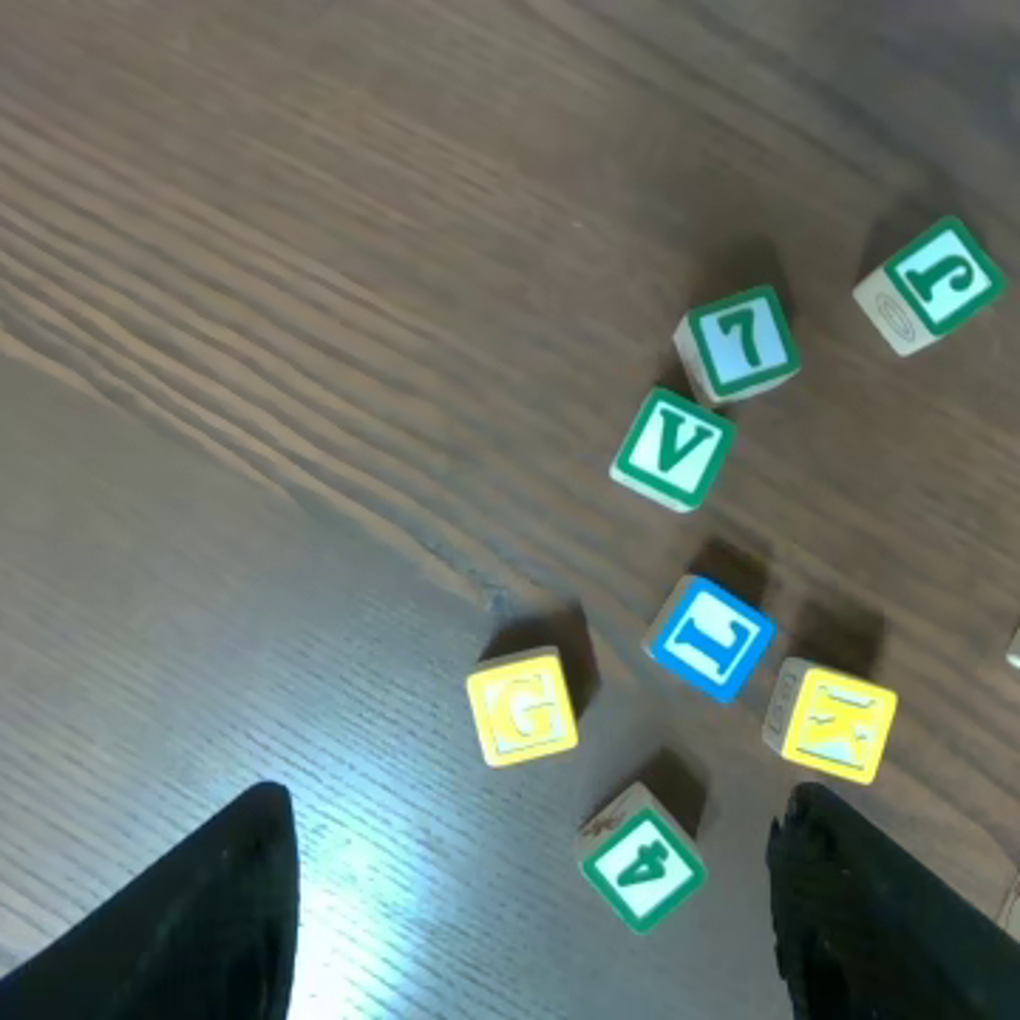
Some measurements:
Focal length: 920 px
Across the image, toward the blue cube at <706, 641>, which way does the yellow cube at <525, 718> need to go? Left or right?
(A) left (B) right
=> (B)
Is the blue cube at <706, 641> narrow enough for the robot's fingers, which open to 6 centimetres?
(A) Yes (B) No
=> (A)
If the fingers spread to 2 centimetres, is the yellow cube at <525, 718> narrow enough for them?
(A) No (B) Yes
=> (A)
